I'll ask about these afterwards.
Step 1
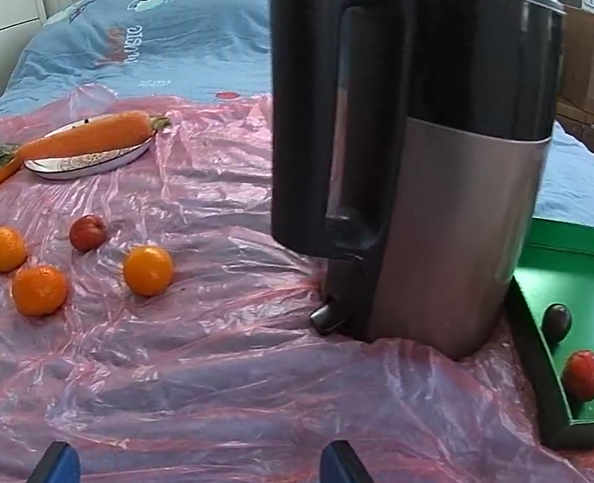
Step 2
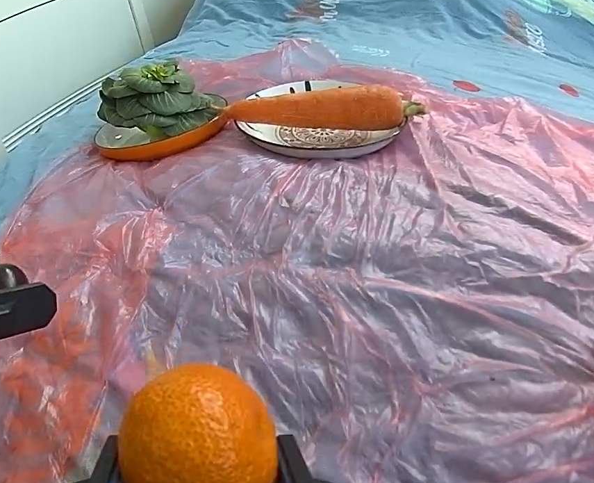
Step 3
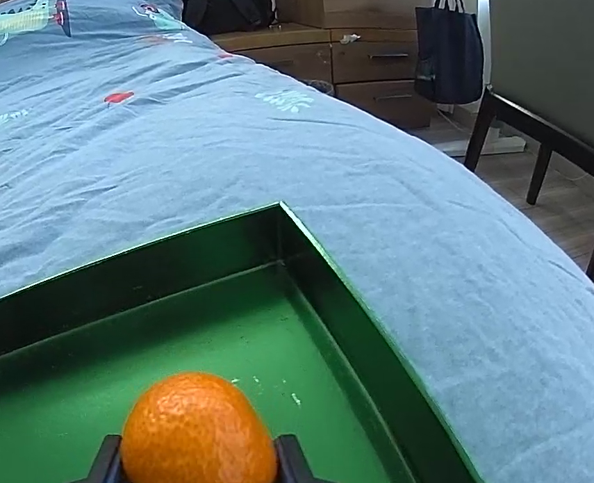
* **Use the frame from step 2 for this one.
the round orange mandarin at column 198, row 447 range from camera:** 8.3 centimetres
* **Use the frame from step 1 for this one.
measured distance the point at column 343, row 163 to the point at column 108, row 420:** 20.1 centimetres
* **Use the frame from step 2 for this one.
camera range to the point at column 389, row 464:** 18.7 centimetres
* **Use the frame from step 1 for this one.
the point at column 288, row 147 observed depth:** 18.1 centimetres
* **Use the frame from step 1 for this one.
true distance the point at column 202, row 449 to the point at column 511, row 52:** 25.4 centimetres
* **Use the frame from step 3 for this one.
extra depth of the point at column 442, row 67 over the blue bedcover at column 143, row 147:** 94.8 centimetres
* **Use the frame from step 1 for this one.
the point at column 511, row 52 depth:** 16.8 centimetres
